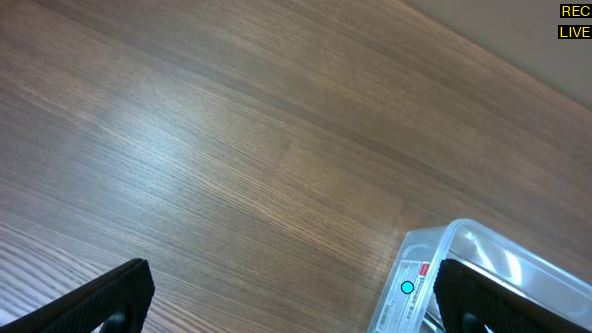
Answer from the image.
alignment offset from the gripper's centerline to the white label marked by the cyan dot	11 centimeters right and 17 centimeters down
